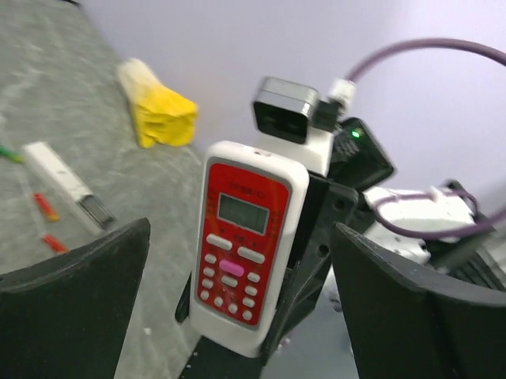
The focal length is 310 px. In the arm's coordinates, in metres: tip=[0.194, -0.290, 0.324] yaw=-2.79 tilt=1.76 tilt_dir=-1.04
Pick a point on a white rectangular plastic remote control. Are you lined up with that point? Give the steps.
White rectangular plastic remote control: pixel (254, 189)
Spot straight below the gripper: (239, 228)
Offset right in the image ≈ -0.007 m (measured in the arm's xy plane; from this camera angle, the point appears right of the landing spot)
Offset up in the image ≈ 0.009 m
Image right, in the arm's axes = (cos(yaw), sin(yaw)) = (cos(-2.79), sin(-2.79)) = (-0.939, -0.344)
Image up, in the arm's axes = (-sin(yaw), cos(yaw)) = (0.344, -0.939)
Move = offset right × image right + offset up × image up = -0.007 × (-0.939, -0.344) + 0.009 × (0.344, -0.939) = (0.010, -0.006) m
Goal = tip + move = (0.194, -0.290) + (0.010, -0.006) = (0.204, -0.296) m
Distance to move = √(0.010² + (-0.006)²) = 0.012 m
Lined up (within 0.02 m)? 0.012 < 0.02, so yes
